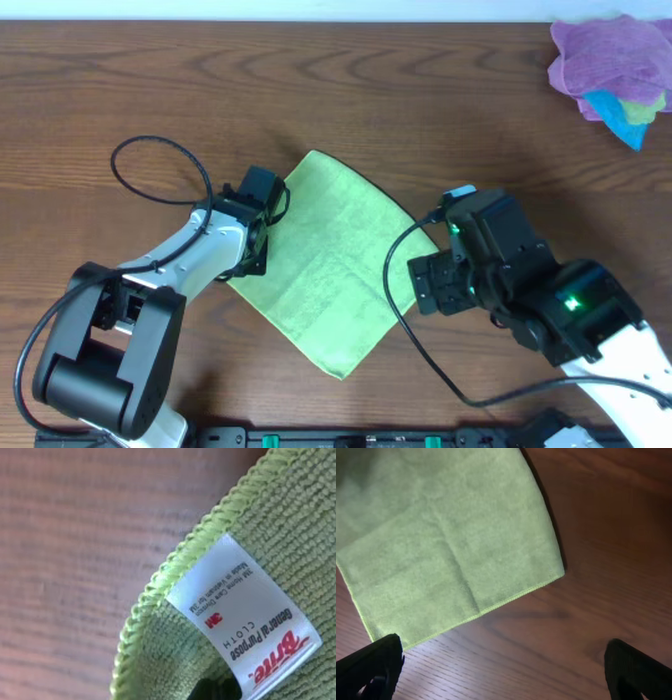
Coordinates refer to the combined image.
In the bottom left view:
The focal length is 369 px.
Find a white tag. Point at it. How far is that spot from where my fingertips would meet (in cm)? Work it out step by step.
Where the fingertips would meet: at (213, 698), depth ≈ 9.5 cm
White tag: at (242, 619), depth ≈ 8.2 cm
Forward = object depth - fingertip depth = 8.2 - 9.5 = -1.3 cm
Right of the fingertips ≈ 0.7 cm
Down from the fingertips ≈ -2.2 cm
Straight-line distance = √(forward² + right² + down²) = √((-1.3)² + 0.7² + (-2.2)²) = 2.6 cm
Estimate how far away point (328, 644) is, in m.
0.08
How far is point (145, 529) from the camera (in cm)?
9.0
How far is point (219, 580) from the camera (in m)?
0.08
